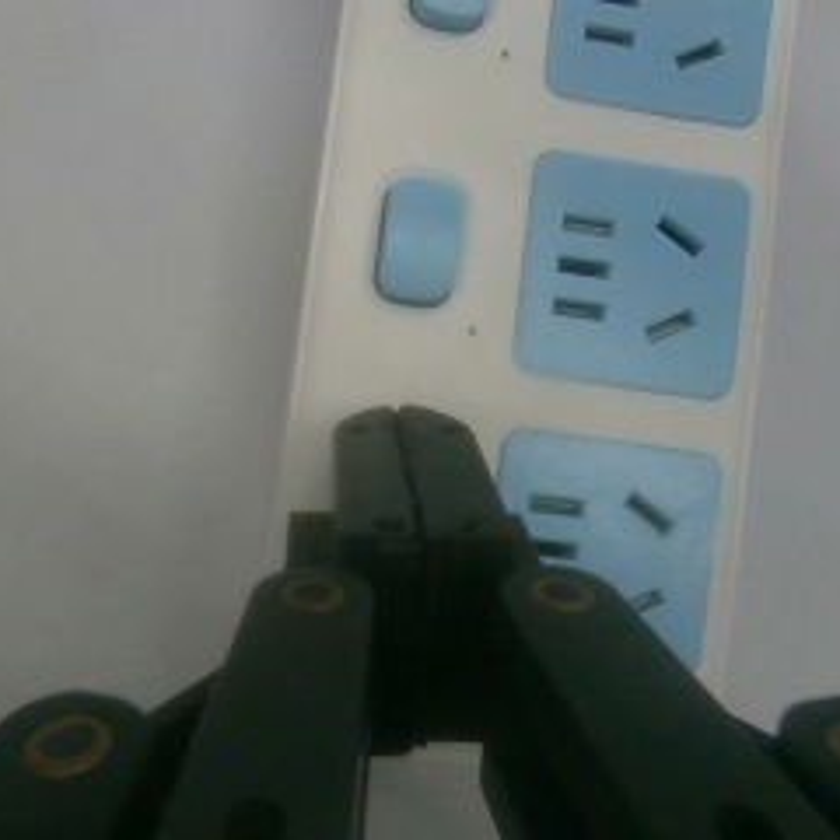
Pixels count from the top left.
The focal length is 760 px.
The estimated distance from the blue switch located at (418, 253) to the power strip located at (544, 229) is 2.0 centimeters.
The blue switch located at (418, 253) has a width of 1.1 centimeters.
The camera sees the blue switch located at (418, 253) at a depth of 11.0 centimeters.
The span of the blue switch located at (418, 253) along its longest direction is 1.8 centimeters.
